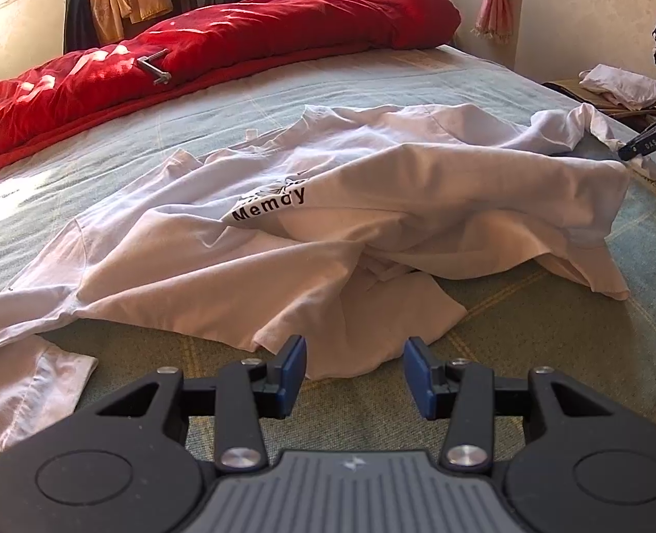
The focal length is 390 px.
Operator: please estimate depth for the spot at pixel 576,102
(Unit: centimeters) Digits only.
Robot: 58.3
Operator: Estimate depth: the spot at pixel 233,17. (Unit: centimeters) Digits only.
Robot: 69.0
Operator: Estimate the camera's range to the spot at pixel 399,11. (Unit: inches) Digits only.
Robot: 30.4
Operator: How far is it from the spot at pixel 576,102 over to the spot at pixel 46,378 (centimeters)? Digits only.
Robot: 87.2
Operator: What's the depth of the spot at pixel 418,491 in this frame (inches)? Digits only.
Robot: 1.9
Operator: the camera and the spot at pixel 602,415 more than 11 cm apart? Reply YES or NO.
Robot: NO
